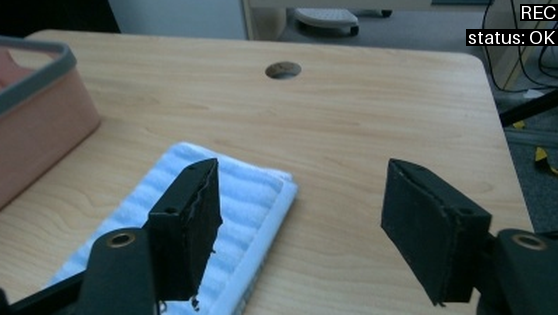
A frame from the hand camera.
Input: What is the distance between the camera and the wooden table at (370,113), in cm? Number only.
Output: 33.1
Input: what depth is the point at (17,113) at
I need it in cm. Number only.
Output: 26.2
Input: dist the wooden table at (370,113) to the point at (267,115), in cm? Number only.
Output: 11.3
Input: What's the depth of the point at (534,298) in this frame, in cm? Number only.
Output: 4.8
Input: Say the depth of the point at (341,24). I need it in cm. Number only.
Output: 173.5
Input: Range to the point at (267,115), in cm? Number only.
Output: 34.1
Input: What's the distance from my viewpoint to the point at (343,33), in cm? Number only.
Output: 180.1
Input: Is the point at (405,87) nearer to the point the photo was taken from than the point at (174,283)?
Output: No.
